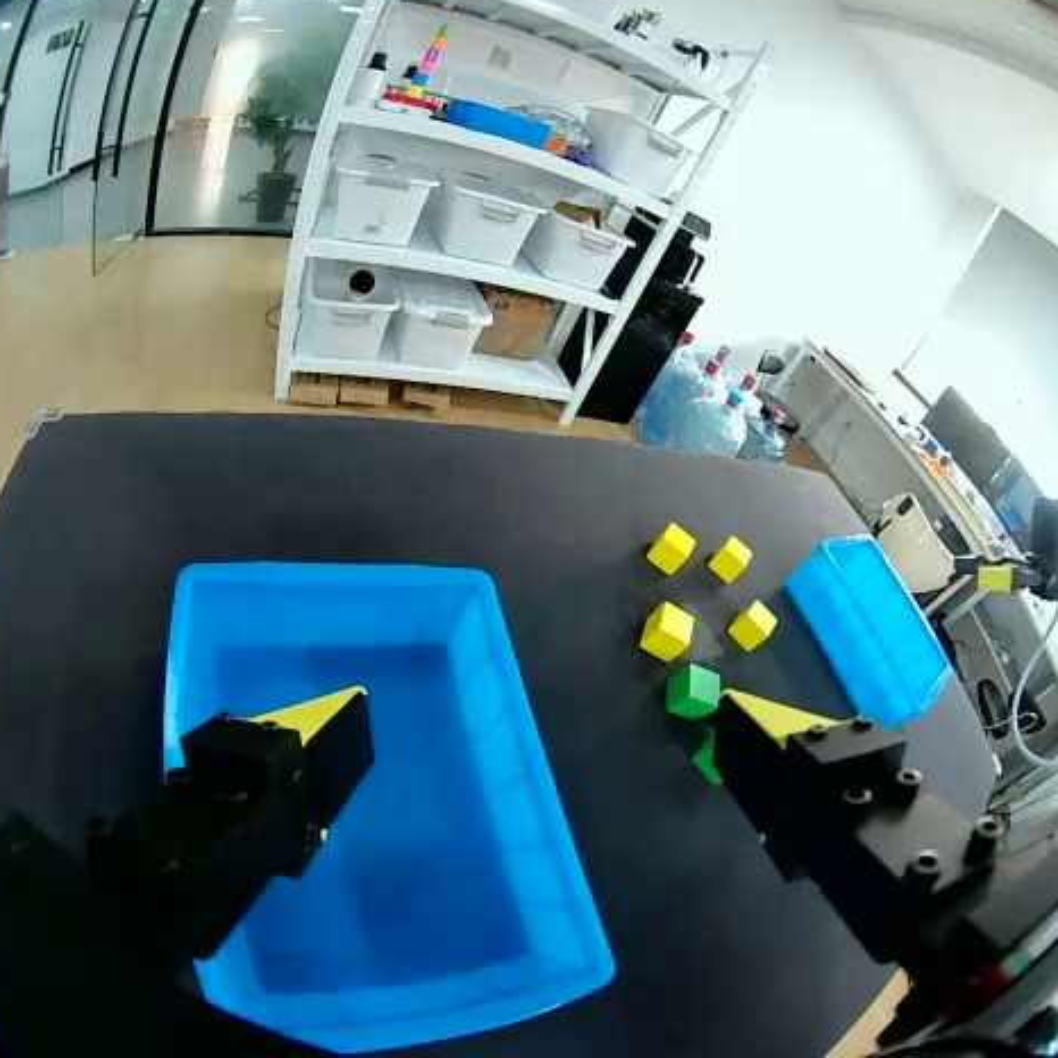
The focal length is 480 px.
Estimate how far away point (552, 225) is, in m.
1.291
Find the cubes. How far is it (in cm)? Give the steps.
Position in the image: (661, 632)
Edge pixels: (655, 657), (680, 608)
Span in pixels = sqrt((680 - 655)^2 + (657 - 608)^2) = 55 px
True span: about 4.3 cm
Depth = focal length * true span / span in pixels = 480 * 4.3 / 55 = 37.5 cm
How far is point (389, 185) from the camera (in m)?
0.999
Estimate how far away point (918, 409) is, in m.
2.600
